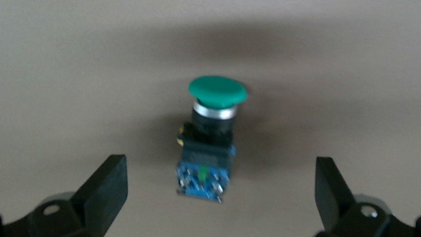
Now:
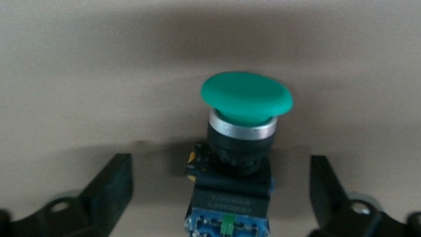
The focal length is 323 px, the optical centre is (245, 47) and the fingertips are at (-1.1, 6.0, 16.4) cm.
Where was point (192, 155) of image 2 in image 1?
[181, 130]
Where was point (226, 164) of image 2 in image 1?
[203, 134]
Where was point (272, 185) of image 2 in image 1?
[233, 148]
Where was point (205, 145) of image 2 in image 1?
[189, 123]
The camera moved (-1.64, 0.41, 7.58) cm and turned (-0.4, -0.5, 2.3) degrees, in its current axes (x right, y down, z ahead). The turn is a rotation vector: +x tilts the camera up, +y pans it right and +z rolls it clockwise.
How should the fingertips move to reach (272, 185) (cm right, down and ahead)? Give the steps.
Match in image 1: (233, 148)
Lens distortion: small
Corrected for the turn = (233, 148) rotated by (0.4, 0.5, -2.3) degrees = (240, 146)
Parallax in y = 146 − 185 = -39 px
Pixels from centre = 146 − 47 = 99 px
Depth = (focal length × move down − pixels from centre × move ahead) ÷ parallax = (323 × 0.41 − 99 × 7.58) ÷ (-39) = (132.43 − 750.42) ÷ (-39) = -617.99 ÷ (-39) = 15.8 cm
Right of the camera = (x − centre x) × depth ÷ focal length = (272 − 245) × 15.8 ÷ 323 = 1.3 cm
Down from the camera = (y − centre y) × depth ÷ focal length = (185 − 47) × 15.8 ÷ 323 = 6.8 cm
From the fingertips = (right, down, depth) − fingertips = (1.3, 6.8, 15.8) − (-1.1, 6.0, 16.4) = (2.4, 0.8, -0.6) cm
Between the fingers? maybe
